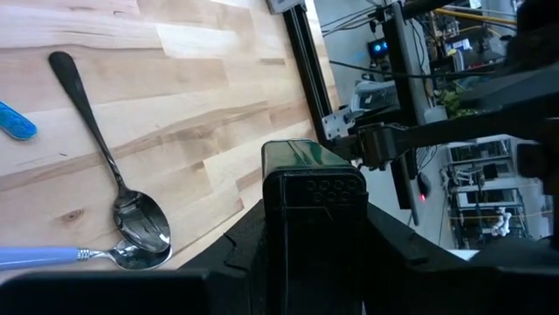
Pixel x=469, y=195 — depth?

3783 mm

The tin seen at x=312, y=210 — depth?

82 mm

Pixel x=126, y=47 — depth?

303 mm

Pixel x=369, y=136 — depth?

566 mm

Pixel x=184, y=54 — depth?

366 mm

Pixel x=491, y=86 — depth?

121 mm

